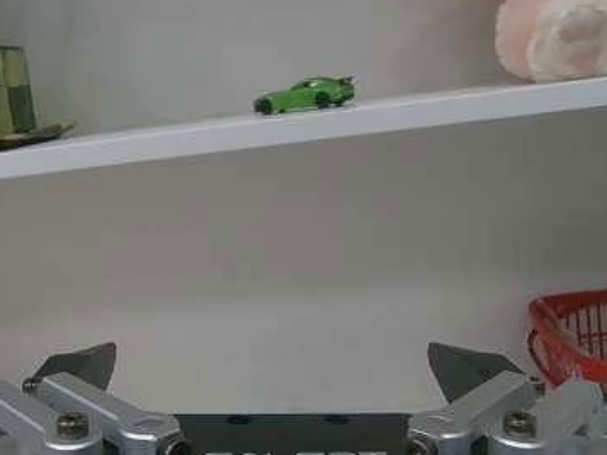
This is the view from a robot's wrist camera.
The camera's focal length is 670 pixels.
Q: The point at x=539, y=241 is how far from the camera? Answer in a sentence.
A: The point at x=539, y=241 has a depth from the camera of 72.6 cm.
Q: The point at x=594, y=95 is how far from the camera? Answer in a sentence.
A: The point at x=594, y=95 has a depth from the camera of 46.2 cm.
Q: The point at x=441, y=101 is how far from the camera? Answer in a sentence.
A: The point at x=441, y=101 has a depth from the camera of 46.0 cm.
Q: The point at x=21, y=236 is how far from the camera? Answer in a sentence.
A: The point at x=21, y=236 has a depth from the camera of 72.0 cm.
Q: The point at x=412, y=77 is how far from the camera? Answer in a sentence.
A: The point at x=412, y=77 has a depth from the camera of 68.8 cm.
